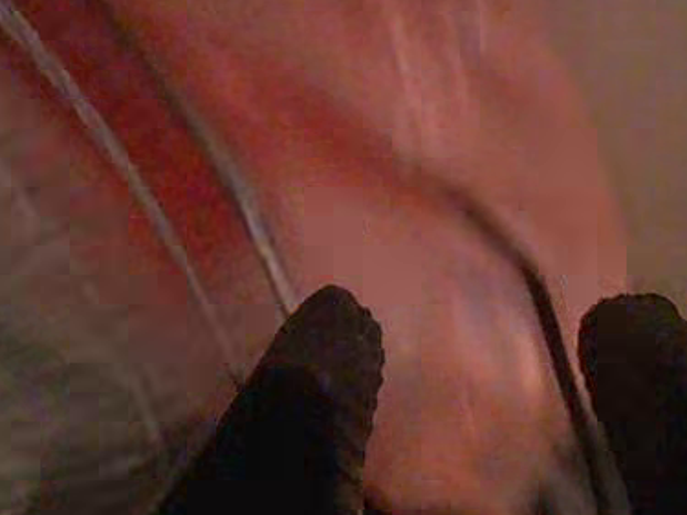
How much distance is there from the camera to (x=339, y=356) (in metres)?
0.086

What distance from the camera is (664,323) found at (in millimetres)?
85

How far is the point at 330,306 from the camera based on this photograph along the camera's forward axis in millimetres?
97

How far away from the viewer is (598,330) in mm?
98

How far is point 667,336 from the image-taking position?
0.266 ft

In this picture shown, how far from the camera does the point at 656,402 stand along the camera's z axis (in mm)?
74

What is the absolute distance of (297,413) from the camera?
0.075 metres

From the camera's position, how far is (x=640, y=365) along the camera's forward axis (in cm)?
8.0

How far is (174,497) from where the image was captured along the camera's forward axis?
0.221 ft

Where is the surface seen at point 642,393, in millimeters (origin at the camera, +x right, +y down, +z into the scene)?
(33, 15, 79)
